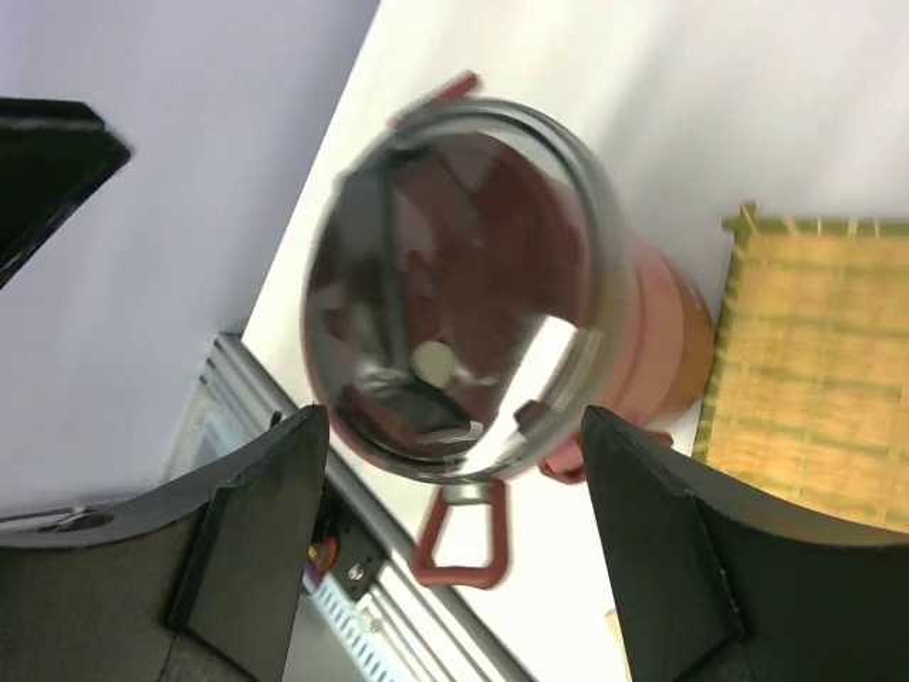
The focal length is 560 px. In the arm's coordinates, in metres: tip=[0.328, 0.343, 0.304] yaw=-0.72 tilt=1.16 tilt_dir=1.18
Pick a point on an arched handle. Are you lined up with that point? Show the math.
Arched handle: at (487, 576)
Going straight down, the gripper lands at: (535, 424)
Offset right in the picture ≈ -0.012 m
Offset up in the picture ≈ -0.047 m
Picture right, in the arm's axes = (cos(yaw), sin(yaw)) = (cos(-0.72), sin(-0.72)) = (0.752, -0.659)
Picture up, in the arm's axes = (-sin(yaw), cos(yaw)) = (0.659, 0.752)
Move = offset right × picture right + offset up × picture up = -0.012 × (0.752, -0.659) + (-0.047) × (0.659, 0.752) = (-0.040, -0.027) m
New position = tip + move = (0.328, 0.343) + (-0.040, -0.027) = (0.288, 0.316) m
Length of the move = √((-0.040)² + (-0.027)²) = 0.048 m
Lined up (within 0.02 m)? 0.048 ≥ 0.02, so no
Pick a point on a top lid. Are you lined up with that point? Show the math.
Top lid: at (472, 276)
Going straight down, the gripper lands at: (535, 424)
Offset right in the picture ≈ -0.024 m
Offset up in the picture ≈ 0.055 m
Picture right, in the arm's axes = (cos(yaw), sin(yaw)) = (cos(-0.72), sin(-0.72)) = (0.752, -0.659)
Picture up, in the arm's axes = (-sin(yaw), cos(yaw)) = (0.659, 0.752)
Move = offset right × picture right + offset up × picture up = -0.024 × (0.752, -0.659) + 0.055 × (0.659, 0.752) = (0.018, 0.057) m
New position = tip + move = (0.328, 0.343) + (0.018, 0.057) = (0.346, 0.400) m
Length of the move = √(0.018² + 0.057²) = 0.060 m
Lined up (within 0.02 m)? 0.060 ≥ 0.02, so no
